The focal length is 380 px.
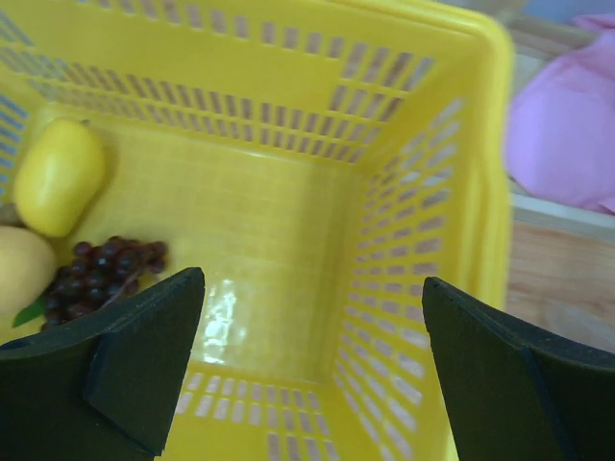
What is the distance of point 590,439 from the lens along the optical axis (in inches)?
2.42

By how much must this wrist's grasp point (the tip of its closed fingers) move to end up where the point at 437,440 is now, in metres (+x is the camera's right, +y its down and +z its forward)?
(0.068, 0.092, 0.050)

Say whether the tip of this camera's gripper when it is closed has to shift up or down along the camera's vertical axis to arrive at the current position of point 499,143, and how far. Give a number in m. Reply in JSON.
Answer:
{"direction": "up", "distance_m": 0.070}

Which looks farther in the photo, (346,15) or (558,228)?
(558,228)

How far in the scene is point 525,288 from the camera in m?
0.45

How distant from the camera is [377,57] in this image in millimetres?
256

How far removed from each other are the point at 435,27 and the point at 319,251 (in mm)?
261

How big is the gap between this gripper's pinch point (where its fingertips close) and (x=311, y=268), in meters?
0.28

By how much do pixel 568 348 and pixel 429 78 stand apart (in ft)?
0.75

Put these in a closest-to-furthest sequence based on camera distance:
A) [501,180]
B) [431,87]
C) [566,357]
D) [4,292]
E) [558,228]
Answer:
[566,357]
[501,180]
[431,87]
[4,292]
[558,228]

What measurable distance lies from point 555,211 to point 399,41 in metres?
0.29

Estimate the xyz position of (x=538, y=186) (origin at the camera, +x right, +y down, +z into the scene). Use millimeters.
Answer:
(278, -58, 459)

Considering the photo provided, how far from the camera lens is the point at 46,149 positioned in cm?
35.8

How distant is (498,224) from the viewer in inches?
8.02

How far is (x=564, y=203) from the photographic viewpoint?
0.45 metres

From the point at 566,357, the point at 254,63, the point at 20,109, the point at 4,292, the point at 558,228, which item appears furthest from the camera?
the point at 558,228

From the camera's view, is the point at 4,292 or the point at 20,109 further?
the point at 20,109

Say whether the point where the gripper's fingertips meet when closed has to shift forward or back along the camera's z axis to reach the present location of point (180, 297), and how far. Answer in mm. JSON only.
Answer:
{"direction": "back", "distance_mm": 26}

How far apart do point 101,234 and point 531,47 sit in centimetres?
56.7

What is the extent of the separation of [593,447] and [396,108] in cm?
28.5

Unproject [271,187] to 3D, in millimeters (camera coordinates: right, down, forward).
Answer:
(-48, -53, 434)

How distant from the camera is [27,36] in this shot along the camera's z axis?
0.31 meters

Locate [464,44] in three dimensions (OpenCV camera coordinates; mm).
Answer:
(93, -117, 229)

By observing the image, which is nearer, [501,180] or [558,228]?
[501,180]

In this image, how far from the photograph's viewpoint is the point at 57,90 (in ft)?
1.25

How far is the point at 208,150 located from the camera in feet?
1.42

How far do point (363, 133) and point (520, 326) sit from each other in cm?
29.0
